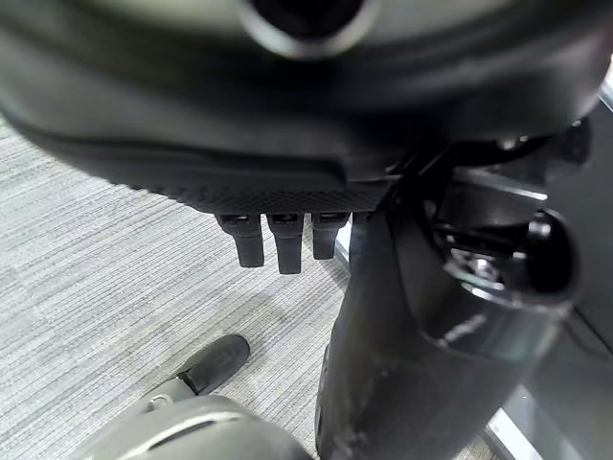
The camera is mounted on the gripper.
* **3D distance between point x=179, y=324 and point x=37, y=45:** 585 mm.
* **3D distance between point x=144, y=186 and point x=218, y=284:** 549 mm.
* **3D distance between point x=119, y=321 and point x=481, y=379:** 626 mm.
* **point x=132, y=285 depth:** 548 mm.
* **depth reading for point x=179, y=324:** 550 mm.
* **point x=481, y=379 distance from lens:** 59 mm.
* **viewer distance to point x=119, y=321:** 528 mm.
